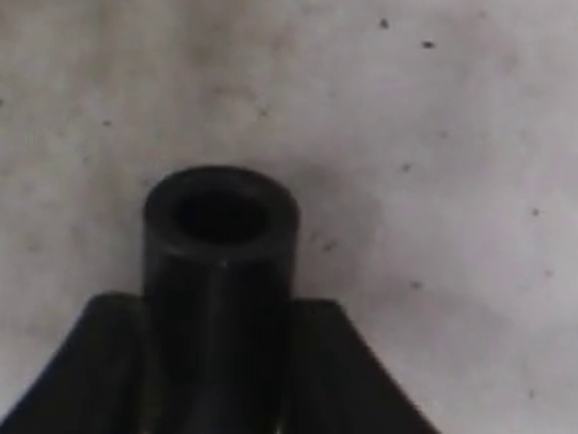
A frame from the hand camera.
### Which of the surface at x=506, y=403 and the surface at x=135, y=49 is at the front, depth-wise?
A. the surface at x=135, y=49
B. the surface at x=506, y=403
A.

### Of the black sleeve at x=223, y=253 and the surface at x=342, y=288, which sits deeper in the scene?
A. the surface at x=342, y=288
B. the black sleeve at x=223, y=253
A.

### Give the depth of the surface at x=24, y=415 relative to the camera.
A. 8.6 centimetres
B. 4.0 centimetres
A.

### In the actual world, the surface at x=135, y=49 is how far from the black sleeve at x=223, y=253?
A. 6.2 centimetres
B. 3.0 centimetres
B.

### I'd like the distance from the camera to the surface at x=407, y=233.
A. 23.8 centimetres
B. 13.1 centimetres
B.

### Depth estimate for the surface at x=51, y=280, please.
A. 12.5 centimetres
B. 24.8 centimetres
A.

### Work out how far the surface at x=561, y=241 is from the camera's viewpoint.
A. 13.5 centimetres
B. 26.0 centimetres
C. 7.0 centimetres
A.

